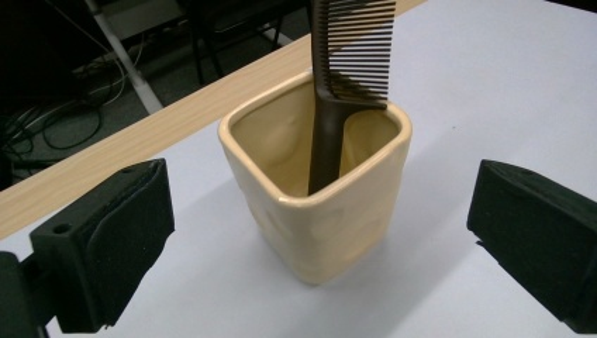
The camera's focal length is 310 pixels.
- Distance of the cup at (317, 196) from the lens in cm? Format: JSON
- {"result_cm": 12.9}
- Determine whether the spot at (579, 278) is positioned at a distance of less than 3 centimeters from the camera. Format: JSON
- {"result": false}
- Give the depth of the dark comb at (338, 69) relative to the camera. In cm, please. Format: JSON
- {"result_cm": 17.0}
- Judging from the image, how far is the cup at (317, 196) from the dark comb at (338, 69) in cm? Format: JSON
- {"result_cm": 8.0}
